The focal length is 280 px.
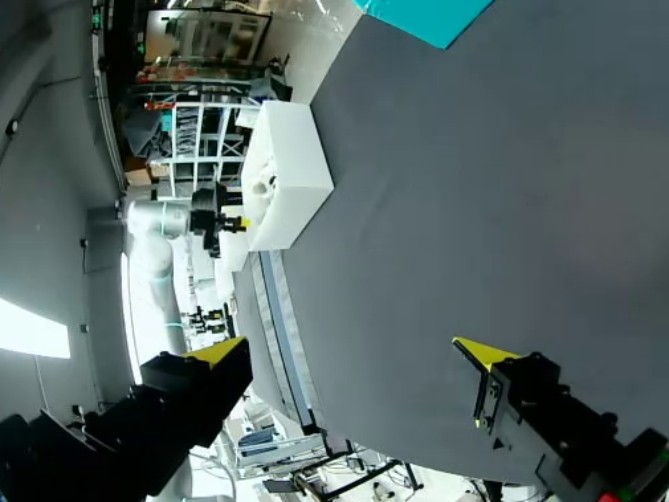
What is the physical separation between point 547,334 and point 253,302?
1612mm

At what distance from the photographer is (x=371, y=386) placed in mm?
591

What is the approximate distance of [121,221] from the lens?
406.1 centimetres

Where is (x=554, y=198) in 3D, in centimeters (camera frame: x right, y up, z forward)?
(24.3, 5.7, 23.4)

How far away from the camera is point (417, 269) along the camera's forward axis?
0.44m

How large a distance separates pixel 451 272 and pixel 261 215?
0.70 m

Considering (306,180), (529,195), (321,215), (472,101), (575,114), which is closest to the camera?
(575,114)

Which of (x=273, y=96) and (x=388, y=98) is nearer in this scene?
(x=388, y=98)

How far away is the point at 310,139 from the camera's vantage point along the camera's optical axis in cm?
68.3

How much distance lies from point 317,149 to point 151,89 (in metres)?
3.18

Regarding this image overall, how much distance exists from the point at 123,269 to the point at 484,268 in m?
5.33

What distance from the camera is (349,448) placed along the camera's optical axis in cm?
163.7

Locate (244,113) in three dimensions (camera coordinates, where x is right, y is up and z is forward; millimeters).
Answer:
(-1178, 1745, 3123)

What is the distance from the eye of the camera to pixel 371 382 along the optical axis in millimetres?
593

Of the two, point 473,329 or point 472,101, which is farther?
point 473,329

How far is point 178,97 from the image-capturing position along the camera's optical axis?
2.63 m

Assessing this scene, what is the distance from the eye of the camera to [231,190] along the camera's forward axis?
398.7 cm

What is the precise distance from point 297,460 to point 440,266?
2.20 metres

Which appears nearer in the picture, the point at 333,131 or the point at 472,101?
the point at 472,101

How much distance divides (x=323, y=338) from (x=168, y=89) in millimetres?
3370

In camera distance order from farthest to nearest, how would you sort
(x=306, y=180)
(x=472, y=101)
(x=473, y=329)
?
(x=306, y=180), (x=473, y=329), (x=472, y=101)

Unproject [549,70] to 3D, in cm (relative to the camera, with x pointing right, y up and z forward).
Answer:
(24.7, 20.9, 19.8)

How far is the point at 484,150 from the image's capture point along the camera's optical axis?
30.8cm
